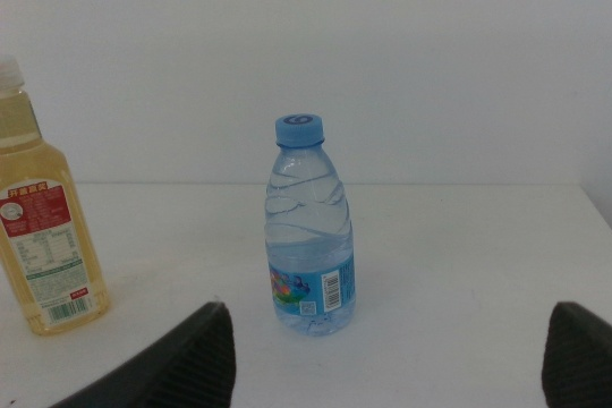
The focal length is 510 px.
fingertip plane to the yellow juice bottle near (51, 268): 9.4 in.
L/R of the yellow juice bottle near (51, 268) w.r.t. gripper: Left.
